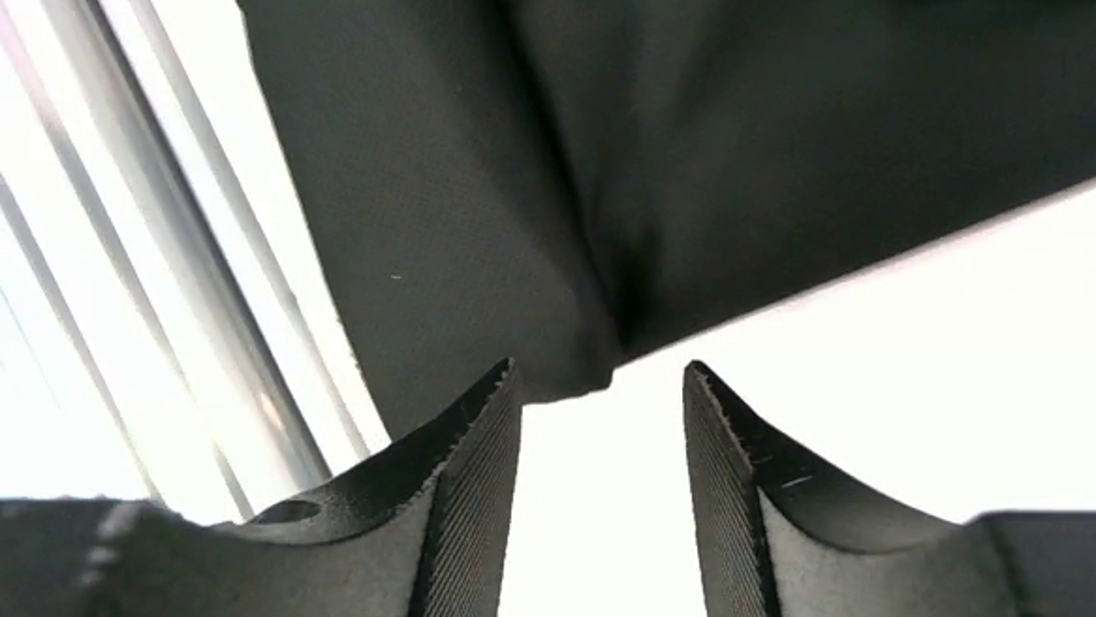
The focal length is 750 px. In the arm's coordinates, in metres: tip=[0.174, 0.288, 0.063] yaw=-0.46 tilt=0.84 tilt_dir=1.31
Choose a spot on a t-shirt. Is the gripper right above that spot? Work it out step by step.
T-shirt: pixel (790, 76)
Going straight down, the gripper lands at: (642, 329)
Gap right in the picture ≈ 0.039 m
Gap up in the picture ≈ 0.064 m
Picture right, in the arm's axes = (cos(yaw), sin(yaw)) = (cos(-0.46), sin(-0.46)) = (0.896, -0.444)
Picture up, in the arm's axes = (-sin(yaw), cos(yaw)) = (0.444, 0.896)
Move = gap right × picture right + gap up × picture up = 0.039 × (0.896, -0.444) + 0.064 × (0.444, 0.896) = (0.063, 0.040) m
New position = tip + move = (0.174, 0.288) + (0.063, 0.040) = (0.237, 0.328) m
Length of the move = √(0.063² + 0.040²) = 0.075 m
Lined up (within 0.02 m)? 0.075 ≥ 0.02, so no
